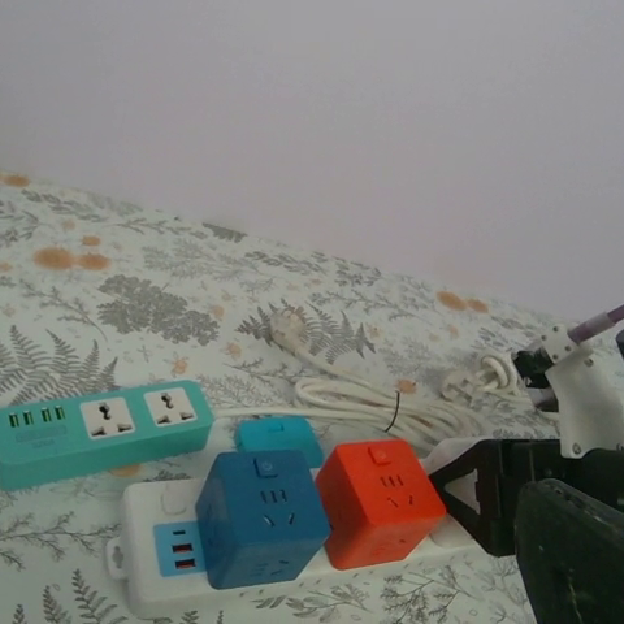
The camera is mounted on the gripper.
Could you work out how far sideways the hand must move to line up with the plug @ (384, 506)? Roughly is fine. Reply in plain English.
To be in line with the plug @ (384, 506), the fingertips should slide 0.08 m to the right.

How far are you from the white power strip @ (157, 503)? Measure from the fingertips. Roughly is fine. Reply in plain English.
The gap between the jaw tips and the white power strip @ (157, 503) is about 0.29 m.

How far forward along the gripper's pointing direction does the plug @ (384, 506) sit relative to the gripper's fingertips? Roughly is fine. Reply in plain English.
The approach depth from the fingertips to the plug @ (384, 506) is about 0.19 m.

